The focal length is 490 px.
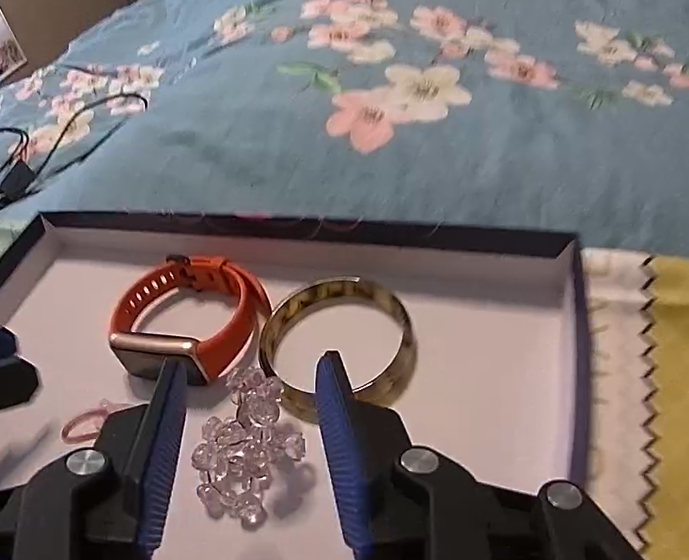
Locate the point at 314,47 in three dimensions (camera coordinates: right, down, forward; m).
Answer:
(-0.026, -0.260, 0.511)

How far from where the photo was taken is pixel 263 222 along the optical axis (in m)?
0.221

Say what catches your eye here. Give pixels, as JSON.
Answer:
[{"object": "clear bead bracelet", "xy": [243, 448]}, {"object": "bangle", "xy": [392, 328]}]

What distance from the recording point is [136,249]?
0.257 meters

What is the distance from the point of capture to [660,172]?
1.106 feet

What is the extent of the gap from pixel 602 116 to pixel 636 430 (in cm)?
34.9

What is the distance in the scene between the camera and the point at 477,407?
17.3 centimetres

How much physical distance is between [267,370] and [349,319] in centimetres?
4.1

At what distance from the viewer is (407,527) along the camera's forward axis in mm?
73

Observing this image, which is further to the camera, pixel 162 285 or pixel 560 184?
pixel 560 184

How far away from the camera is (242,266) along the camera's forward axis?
0.237 metres

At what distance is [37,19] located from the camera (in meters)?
1.855

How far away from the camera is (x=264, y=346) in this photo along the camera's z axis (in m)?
0.198

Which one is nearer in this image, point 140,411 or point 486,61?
point 140,411

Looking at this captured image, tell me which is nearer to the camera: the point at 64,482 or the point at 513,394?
the point at 64,482

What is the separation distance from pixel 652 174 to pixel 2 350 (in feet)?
1.455

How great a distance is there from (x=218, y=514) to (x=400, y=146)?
1.044 feet

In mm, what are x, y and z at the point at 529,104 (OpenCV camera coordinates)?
(180, -159, 422)
